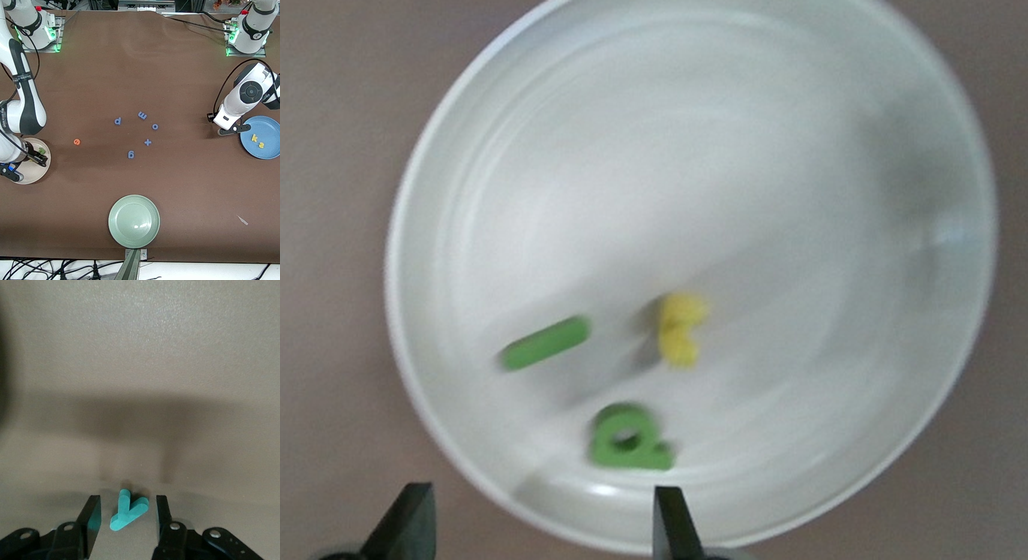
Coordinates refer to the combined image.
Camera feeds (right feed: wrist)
Please say distance from gripper finger tip until the beige plate @ column 776, row 153.
[A] 7.7 centimetres
[B] 24.6 centimetres
[C] 4.3 centimetres
[D] 13.8 centimetres
-> D
